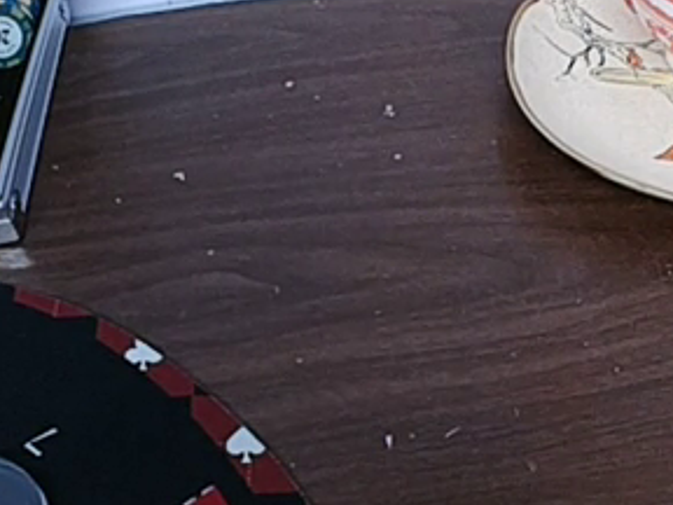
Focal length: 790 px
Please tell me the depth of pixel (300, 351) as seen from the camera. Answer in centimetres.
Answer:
Estimated at 31.2 cm.
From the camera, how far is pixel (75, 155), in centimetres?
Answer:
I'd say 39.7 cm.
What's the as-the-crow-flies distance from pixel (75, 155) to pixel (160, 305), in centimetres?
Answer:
About 11.7 cm apart.
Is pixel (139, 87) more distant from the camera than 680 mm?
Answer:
No
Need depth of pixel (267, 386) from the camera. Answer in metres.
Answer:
0.301 m or so.
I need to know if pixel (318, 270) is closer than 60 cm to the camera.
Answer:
Yes
